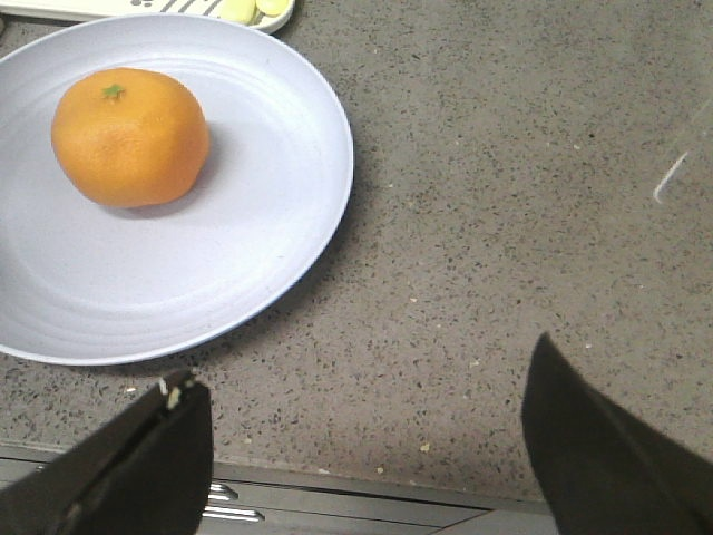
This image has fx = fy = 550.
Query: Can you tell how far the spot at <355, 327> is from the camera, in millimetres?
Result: The camera is 275 millimetres from the spot at <355, 327>.
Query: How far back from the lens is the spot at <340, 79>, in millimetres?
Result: 363 millimetres, roughly.
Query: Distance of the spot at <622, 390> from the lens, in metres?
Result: I'd say 0.263 metres.
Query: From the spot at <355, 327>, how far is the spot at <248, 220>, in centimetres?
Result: The distance is about 8.6 centimetres.
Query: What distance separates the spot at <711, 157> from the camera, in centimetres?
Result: Somewhere near 33.9 centimetres.
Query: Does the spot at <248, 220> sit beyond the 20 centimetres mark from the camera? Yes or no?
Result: Yes.
